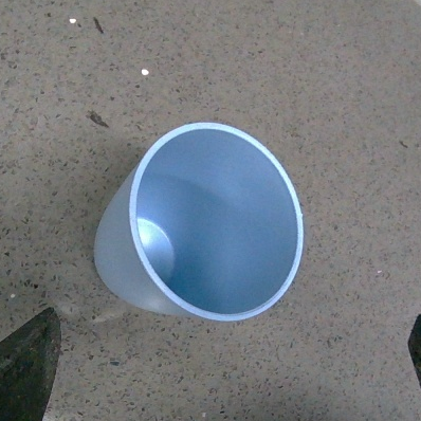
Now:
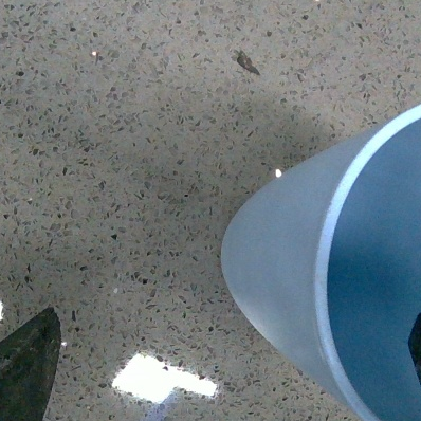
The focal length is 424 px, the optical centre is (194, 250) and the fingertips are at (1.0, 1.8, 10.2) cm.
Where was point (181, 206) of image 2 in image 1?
[59, 226]
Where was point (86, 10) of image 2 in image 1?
out of view
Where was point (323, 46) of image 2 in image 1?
[153, 105]
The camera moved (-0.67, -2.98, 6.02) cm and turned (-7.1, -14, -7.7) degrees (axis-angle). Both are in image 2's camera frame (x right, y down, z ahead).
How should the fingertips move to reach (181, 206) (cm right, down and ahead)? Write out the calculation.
Match in image 1: (59, 226)
Lens distortion: small
Corrected for the turn = (59, 226) rotated by (7.1, 14, 7.7) degrees = (173, 164)
Shift in y = 164 - 206 = -42 px
Pixels from centre = 164 - 250 = -86 px
Depth = (focal length * move down - pixels from centre * move ahead) / shift = (424 * (-2.98) - (-86) * 6.02) / (-42) = (-1263.52 - (-517.72)) / (-42) = -745.8 / (-42) = 17.8 cm
Right of the camera = (x - centre x) * depth / focal length = (181 - 194) * 17.8 / 424 = -0.5 cm
Down from the camera = (y - centre y) * depth / focal length = (206 - 250) * 17.8 / 424 = -1.8 cm
Offset = (right, down, depth) - fingertips = (-0.5, -1.8, 17.8) - (1.0, 1.8, 10.2) = (-1.5, -3.6, 7.6) cm
Between the fingers? no
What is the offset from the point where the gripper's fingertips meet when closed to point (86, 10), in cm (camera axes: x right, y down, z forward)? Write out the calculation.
Match in image 1: out of view, so can't triangulate
Estimated depth ~ 16.8 cm
Right of the camera = (x - centre x) * depth / focal length = (86 - 194) * 16.8 / 424 = -4.3 cm
Down from the camera = (y - centre y) * depth / focal length = (10 - 250) * 16.8 / 424 = -9.5 cm
Offset = (right, down, depth) - fingertips = (-4.3, -9.5, 16.8) - (1.0, 1.8, 10.2) = (-5.3, -11.3, 6.6) cm
Between the fingers? no
